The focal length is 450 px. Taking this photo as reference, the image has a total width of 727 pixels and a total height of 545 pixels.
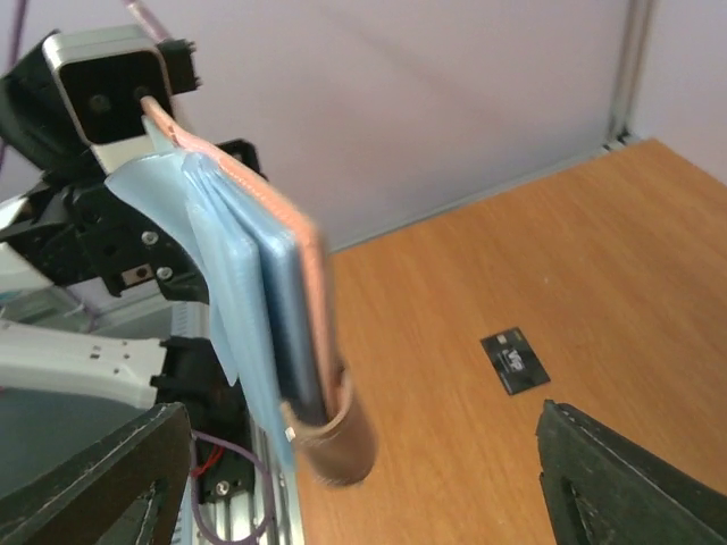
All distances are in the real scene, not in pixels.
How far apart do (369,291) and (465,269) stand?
0.146 m

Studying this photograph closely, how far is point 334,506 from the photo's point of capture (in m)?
0.488

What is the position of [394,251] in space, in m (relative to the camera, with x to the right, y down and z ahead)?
(0.056, -0.029, 0.725)

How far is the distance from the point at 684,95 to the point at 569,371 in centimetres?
46.8

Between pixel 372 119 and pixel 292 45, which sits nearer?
pixel 292 45

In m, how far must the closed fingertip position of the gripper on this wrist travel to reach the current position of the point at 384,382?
0.491

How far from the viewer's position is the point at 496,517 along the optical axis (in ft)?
1.449

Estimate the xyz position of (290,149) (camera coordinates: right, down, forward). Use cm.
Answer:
(-10.7, -18.3, 68.3)

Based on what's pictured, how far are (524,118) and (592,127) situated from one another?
0.484ft

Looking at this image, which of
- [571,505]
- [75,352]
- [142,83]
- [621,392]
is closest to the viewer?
[571,505]

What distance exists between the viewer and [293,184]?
726 mm

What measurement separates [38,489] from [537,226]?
70.4 centimetres

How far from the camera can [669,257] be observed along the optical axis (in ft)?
1.931

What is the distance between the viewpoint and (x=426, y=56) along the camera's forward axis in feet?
2.088

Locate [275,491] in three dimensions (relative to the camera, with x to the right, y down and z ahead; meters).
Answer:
(-0.098, 0.257, 0.515)

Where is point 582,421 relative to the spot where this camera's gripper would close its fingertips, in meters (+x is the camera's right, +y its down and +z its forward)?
(0.040, -0.006, -0.014)

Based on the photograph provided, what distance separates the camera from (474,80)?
26.70 inches

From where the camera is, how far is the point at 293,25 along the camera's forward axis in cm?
56.8

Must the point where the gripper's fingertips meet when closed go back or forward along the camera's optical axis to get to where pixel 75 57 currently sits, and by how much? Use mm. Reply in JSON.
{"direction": "forward", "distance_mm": 81}

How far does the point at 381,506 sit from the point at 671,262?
480 millimetres

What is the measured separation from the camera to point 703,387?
0.473m

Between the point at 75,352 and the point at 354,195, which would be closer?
the point at 75,352

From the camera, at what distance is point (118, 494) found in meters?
0.071

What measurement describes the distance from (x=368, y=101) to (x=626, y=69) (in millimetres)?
431

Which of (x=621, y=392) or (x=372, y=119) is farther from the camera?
(x=372, y=119)

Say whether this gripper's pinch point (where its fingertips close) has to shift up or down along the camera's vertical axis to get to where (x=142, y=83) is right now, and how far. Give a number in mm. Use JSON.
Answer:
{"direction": "up", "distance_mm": 116}

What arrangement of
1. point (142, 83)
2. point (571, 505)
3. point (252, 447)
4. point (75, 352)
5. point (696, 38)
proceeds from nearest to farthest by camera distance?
point (571, 505) < point (142, 83) < point (75, 352) < point (252, 447) < point (696, 38)
